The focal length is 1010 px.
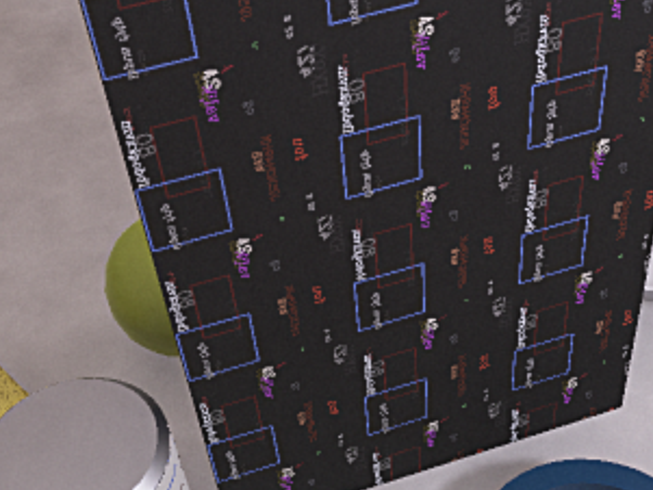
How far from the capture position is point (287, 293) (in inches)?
14.63

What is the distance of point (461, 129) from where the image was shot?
346mm

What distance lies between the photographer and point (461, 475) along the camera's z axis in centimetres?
47.3

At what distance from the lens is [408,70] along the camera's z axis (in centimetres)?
32.4

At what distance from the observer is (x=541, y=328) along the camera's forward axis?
43.2 centimetres

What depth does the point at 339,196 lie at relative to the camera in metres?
0.35
